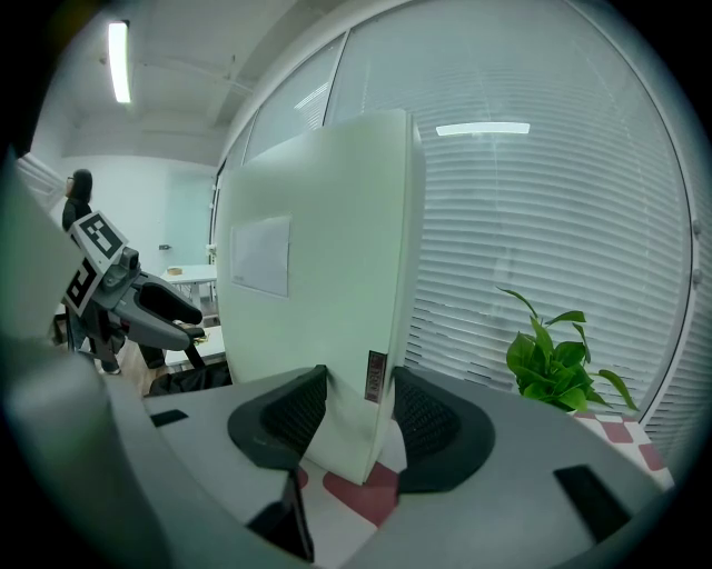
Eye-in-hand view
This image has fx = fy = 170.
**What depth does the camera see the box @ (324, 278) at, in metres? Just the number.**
0.107

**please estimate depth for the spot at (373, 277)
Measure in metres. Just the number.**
0.098

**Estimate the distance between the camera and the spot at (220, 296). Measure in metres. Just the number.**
0.164

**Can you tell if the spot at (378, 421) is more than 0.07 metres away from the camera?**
yes

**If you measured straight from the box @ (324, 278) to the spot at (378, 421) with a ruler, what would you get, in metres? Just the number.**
0.115

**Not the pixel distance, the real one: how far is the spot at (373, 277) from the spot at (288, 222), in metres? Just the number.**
0.074

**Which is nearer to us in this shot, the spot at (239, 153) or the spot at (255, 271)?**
spot at (255, 271)

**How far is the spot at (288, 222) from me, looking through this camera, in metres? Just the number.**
0.113

